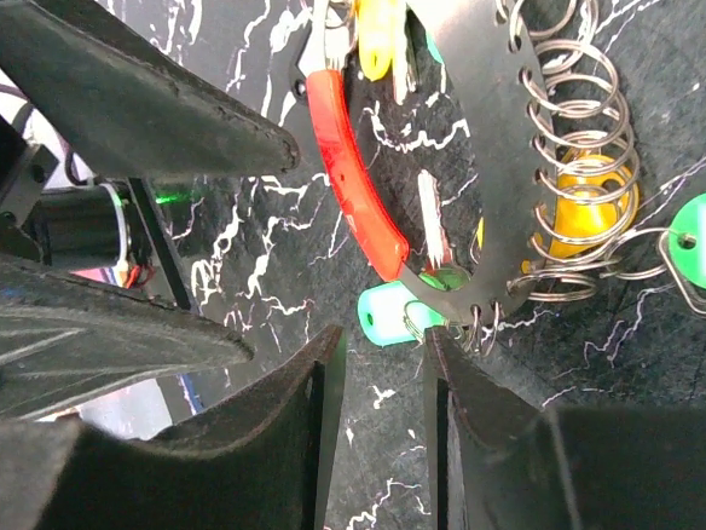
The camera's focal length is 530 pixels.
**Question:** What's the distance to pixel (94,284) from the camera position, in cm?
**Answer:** Approx. 12.0cm.

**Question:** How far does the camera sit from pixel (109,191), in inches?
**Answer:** Approx. 16.0in.

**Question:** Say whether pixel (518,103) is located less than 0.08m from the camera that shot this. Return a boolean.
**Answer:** False

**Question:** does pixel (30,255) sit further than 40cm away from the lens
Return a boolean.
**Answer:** False

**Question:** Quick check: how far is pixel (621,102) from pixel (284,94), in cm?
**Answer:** Approx. 15.4cm.

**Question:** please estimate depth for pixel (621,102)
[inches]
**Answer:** Approx. 4.7in.

